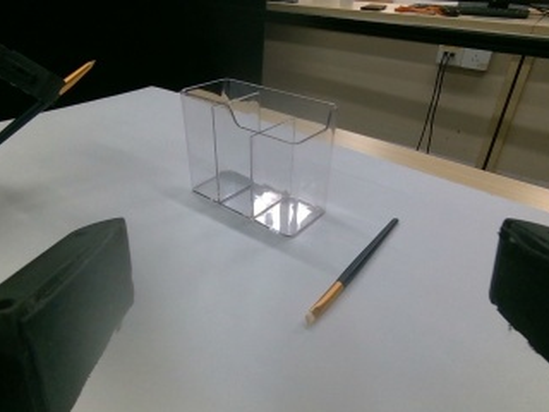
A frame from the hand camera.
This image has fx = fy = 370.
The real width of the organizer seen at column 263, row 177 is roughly 5 inches.
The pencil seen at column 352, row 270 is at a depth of 11 inches.
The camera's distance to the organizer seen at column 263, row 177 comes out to 12 inches.
